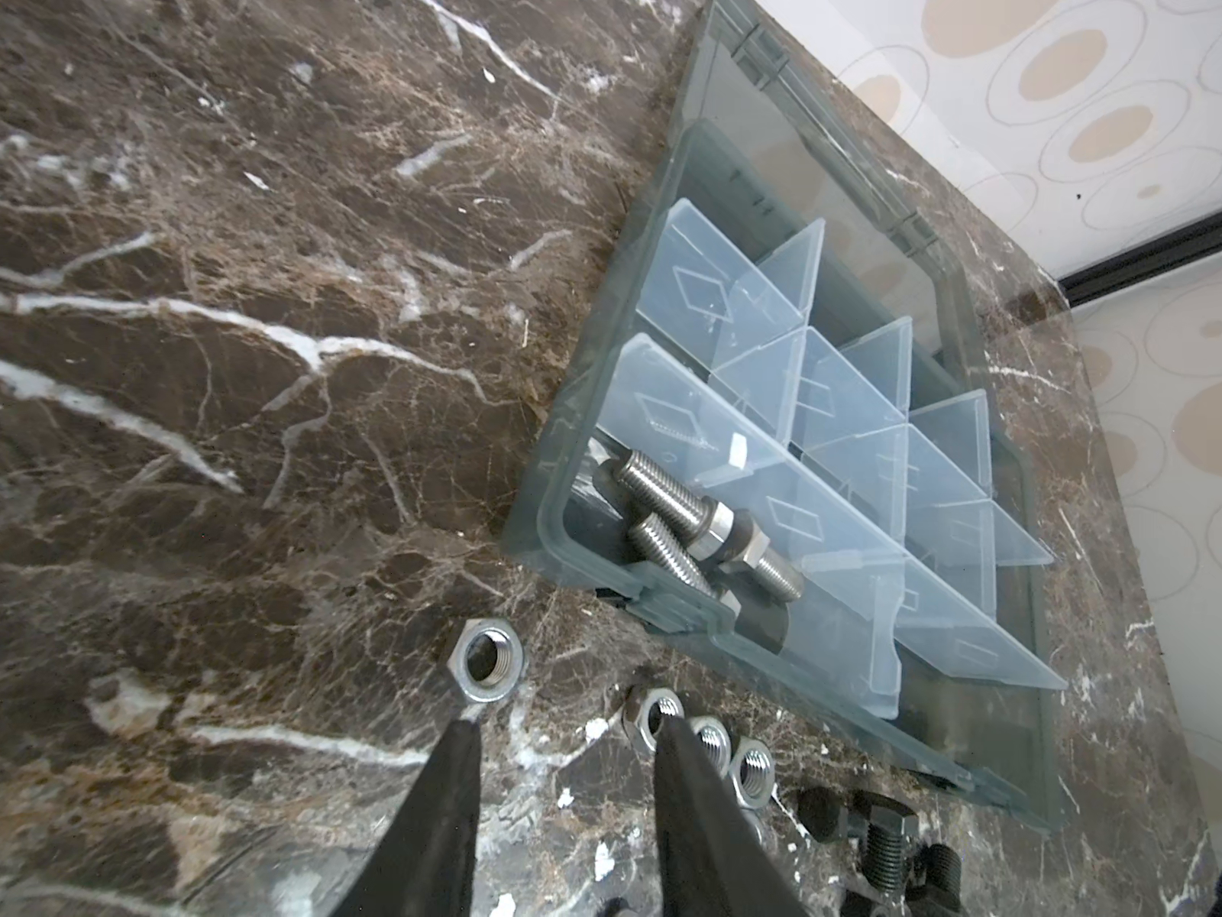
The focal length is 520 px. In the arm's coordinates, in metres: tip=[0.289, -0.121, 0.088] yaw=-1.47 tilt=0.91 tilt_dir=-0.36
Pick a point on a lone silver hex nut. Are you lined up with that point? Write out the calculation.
Lone silver hex nut: pixel (485, 659)
Where the gripper would land if lowered straight down: (429, 707)
Gap right in the picture ≈ 0.018 m
Gap up in the picture ≈ 0.013 m
Picture right, in the arm's axes = (cos(yaw), sin(yaw)) = (cos(-1.47), sin(-1.47)) = (0.101, -0.995)
Picture up, in the arm's axes = (-sin(yaw), cos(yaw)) = (0.995, 0.101)
Move = gap right × picture right + gap up × picture up = 0.018 × (0.101, -0.995) + 0.013 × (0.995, 0.101) = (0.015, -0.017) m
Goal = tip + move = (0.289, -0.121) + (0.015, -0.017) = (0.304, -0.138) m
Length of the move = √(0.015² + (-0.017)²) = 0.023 m
Lined up (within 0.02 m)? 0.023 ≥ 0.02, so no
